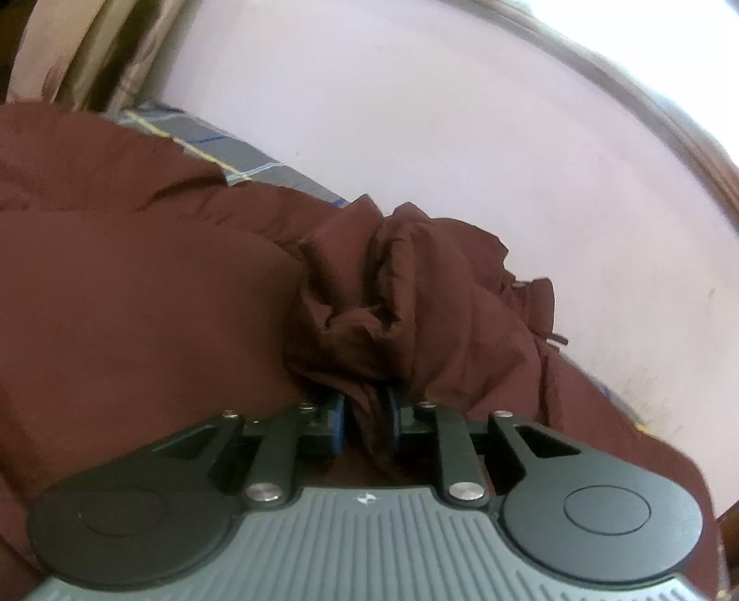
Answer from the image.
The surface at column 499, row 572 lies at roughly 4.0 cm from the camera.
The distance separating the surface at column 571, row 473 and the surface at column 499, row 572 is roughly 3.1 cm.
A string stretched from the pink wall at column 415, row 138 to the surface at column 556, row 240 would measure 29.4 cm.
